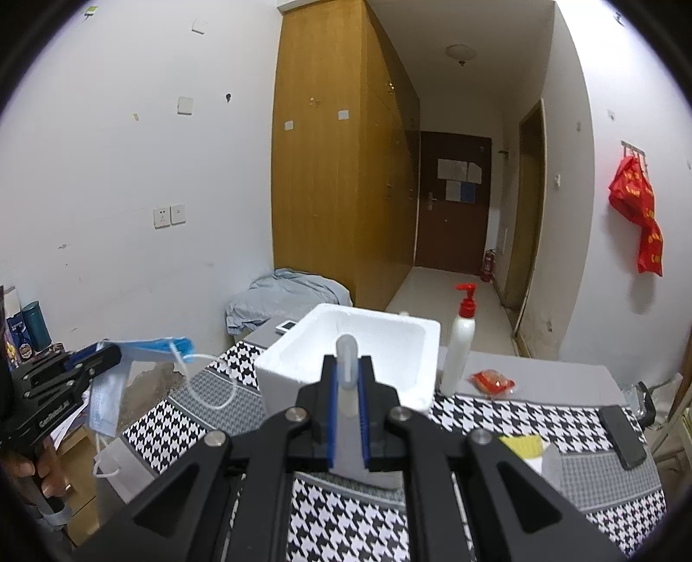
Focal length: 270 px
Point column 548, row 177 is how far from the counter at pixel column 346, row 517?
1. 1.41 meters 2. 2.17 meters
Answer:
2
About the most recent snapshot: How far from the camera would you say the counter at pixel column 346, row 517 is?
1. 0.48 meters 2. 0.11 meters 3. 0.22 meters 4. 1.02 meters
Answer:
3
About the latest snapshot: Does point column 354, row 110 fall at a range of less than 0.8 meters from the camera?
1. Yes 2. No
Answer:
2
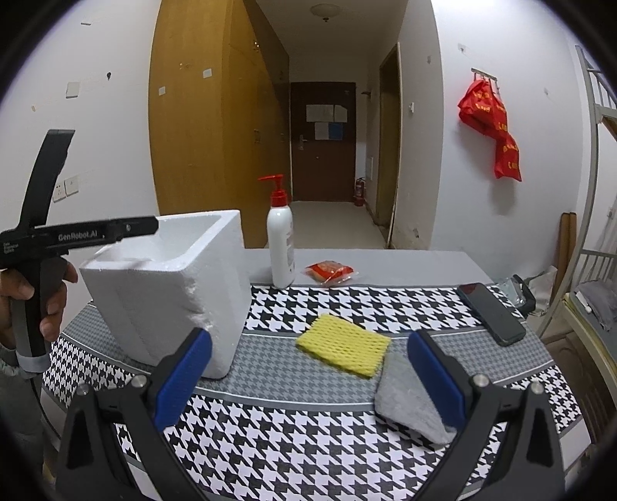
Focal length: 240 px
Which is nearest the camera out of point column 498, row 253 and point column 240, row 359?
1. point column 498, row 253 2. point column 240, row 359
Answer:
2
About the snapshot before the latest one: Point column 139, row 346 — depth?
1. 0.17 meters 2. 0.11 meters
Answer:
1
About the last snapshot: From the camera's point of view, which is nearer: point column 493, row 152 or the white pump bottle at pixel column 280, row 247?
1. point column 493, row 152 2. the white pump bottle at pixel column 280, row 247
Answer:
2
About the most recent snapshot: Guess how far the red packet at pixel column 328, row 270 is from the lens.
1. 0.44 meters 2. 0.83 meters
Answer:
1
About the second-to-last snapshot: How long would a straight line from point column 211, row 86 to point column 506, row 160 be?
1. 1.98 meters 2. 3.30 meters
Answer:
2
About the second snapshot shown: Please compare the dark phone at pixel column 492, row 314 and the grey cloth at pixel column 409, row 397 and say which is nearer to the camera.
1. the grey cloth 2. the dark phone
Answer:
1
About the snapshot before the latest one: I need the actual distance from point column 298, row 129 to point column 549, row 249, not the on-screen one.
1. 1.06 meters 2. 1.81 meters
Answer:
2
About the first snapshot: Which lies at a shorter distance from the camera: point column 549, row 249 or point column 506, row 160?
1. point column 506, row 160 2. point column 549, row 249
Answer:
2
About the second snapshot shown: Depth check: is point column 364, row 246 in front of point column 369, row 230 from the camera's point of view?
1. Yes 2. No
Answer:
1
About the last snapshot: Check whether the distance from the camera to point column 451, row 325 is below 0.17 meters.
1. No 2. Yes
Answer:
1
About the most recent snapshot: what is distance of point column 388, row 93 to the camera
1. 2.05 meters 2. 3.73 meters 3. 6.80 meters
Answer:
1
